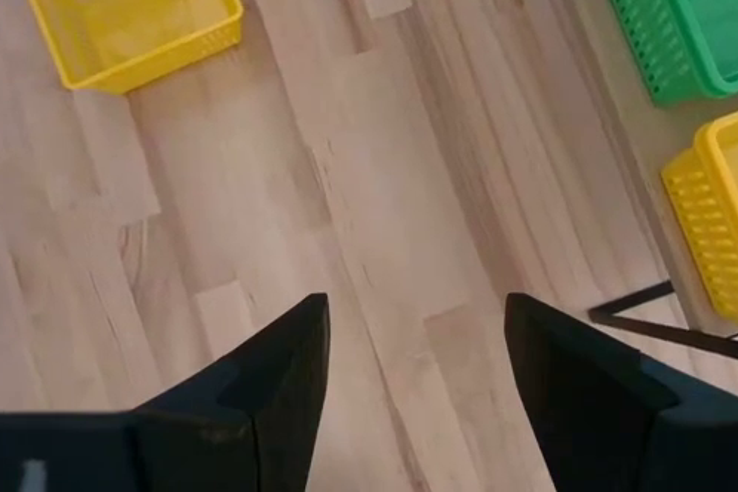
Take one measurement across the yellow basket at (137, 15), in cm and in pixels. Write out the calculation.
Physical size ≈ 15.6 cm
Edges: (40, 25), (240, 25)
Size in the image = 240 - 40 = 200 px
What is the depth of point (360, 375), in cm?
41.1
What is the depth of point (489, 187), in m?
0.42
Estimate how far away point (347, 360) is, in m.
0.41
